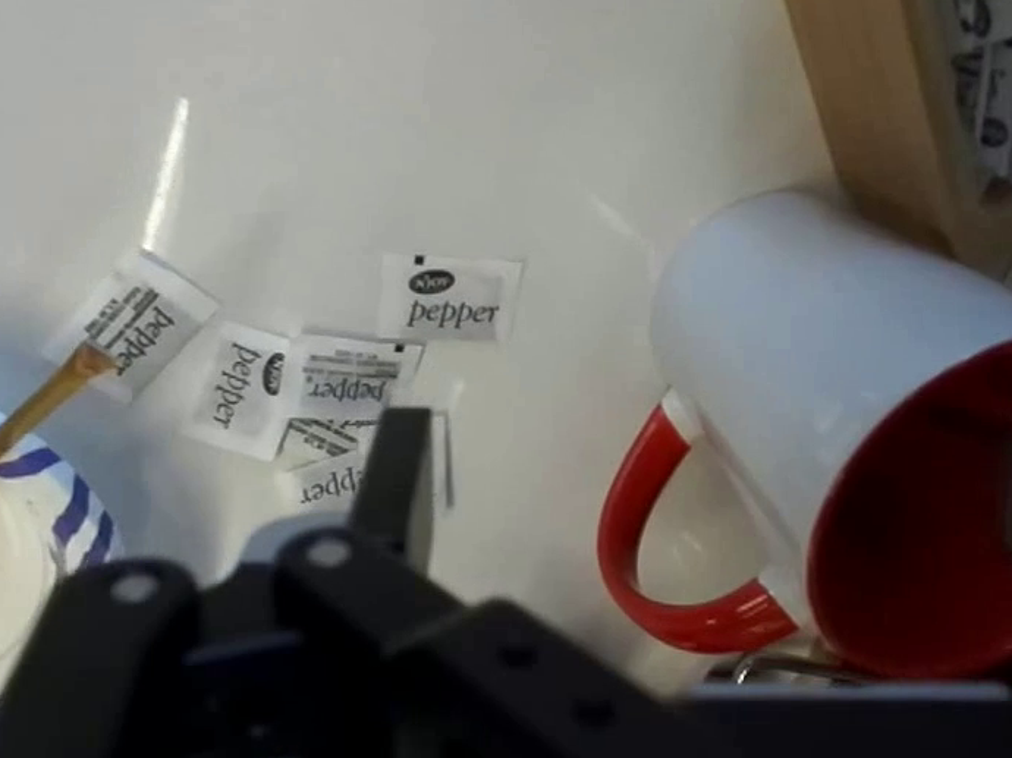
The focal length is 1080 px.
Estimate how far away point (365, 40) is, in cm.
26.1
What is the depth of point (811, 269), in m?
0.26
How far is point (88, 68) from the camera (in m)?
0.25
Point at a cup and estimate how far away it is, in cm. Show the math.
Location: (857, 361)
Edge pixels: (788, 637), (961, 267)
Apparent size = sqrt((961 - 788)**2 + (637 - 267)**2) = 408 px
Physical size ~ 9.3 cm
Distance = focal length * physical size / apparent size = 1080 * 9.3 / 408 = 24.6 cm
